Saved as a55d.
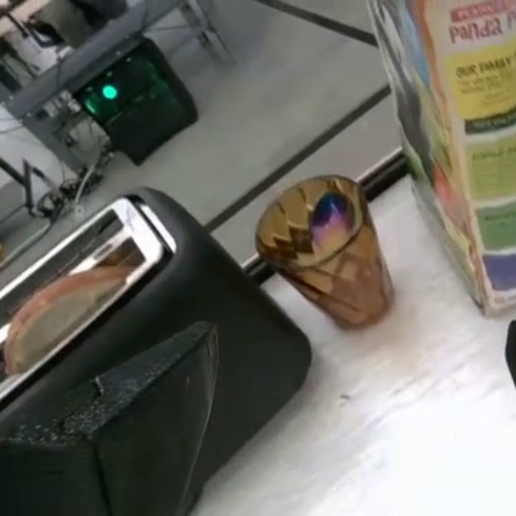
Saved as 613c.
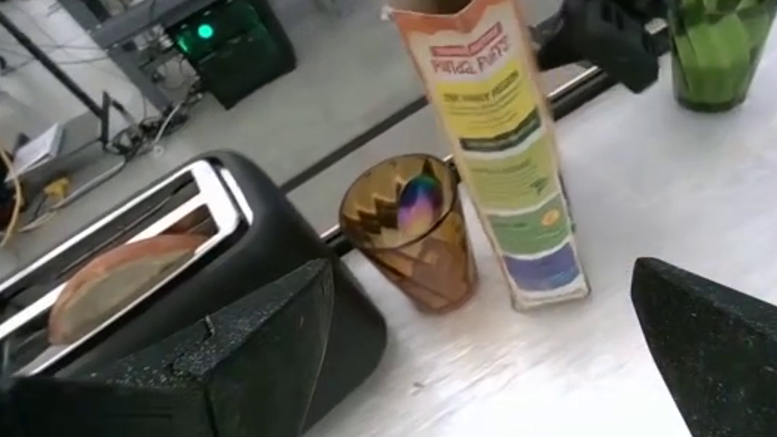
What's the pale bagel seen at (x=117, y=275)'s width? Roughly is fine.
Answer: 0.03m
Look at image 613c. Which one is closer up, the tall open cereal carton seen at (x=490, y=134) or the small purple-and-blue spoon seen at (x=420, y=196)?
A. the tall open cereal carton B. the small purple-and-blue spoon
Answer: A. the tall open cereal carton
